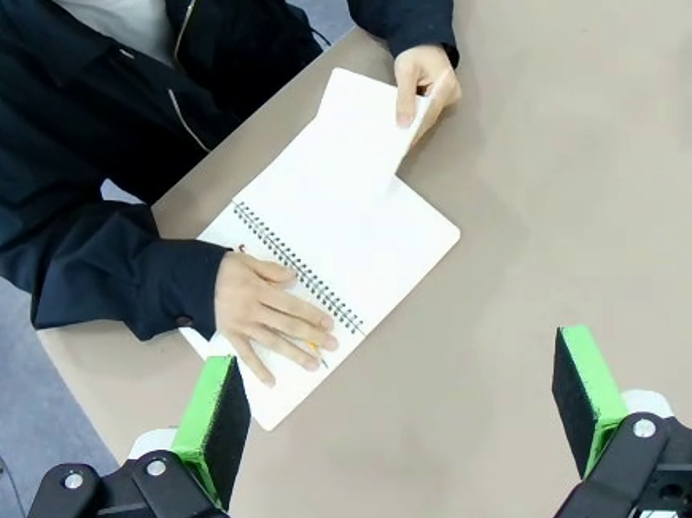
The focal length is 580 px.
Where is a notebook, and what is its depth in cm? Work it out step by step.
Position in the image: (331, 213)
Endpoints: (246, 186), (395, 306)
Size in pixels = √((395 - 246)² + (306 - 186)²) = 191 px
True size ≈ 21.0 cm
Depth = focal length × true size / size in pixels = 580 × 21.0 / 191 = 63.8 cm
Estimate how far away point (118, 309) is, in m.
0.56
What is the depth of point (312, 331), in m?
0.56
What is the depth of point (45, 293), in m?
0.56
